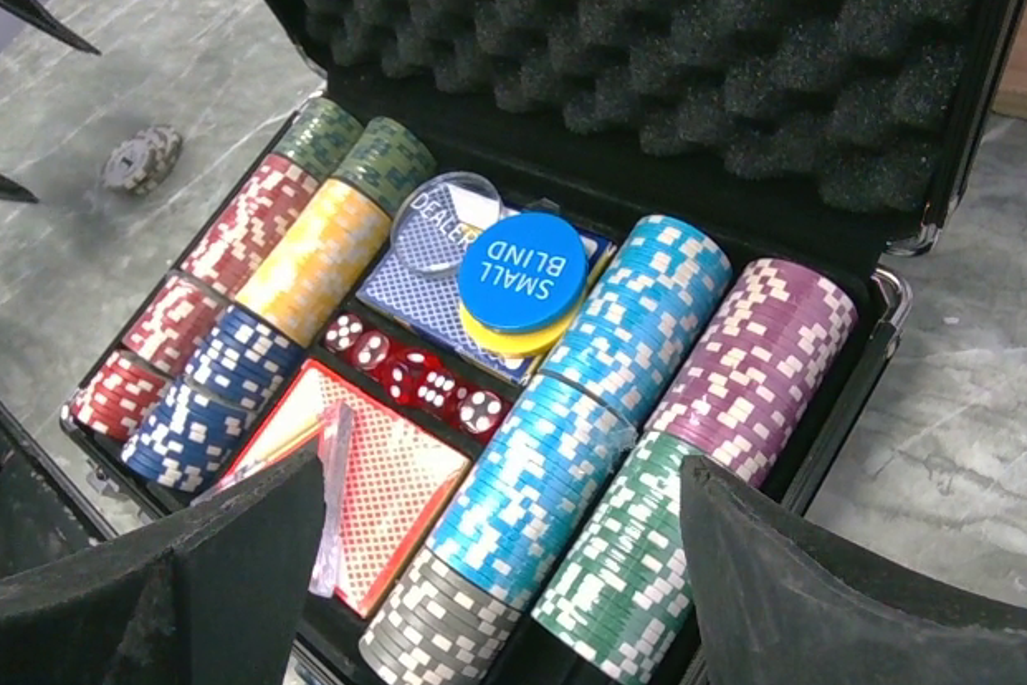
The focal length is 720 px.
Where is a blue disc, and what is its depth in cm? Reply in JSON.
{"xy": [525, 262], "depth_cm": 26.7}
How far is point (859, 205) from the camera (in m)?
0.223
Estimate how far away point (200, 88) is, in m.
0.464
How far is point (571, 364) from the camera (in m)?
0.236
